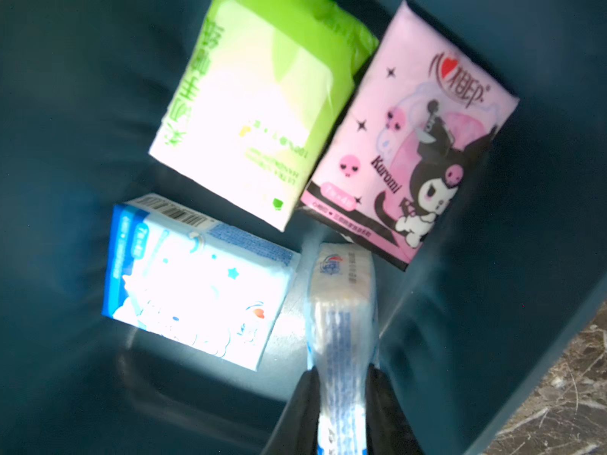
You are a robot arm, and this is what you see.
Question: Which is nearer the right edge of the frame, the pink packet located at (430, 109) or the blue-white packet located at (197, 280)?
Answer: the pink packet

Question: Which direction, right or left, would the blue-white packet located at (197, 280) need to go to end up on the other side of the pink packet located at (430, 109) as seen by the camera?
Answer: right

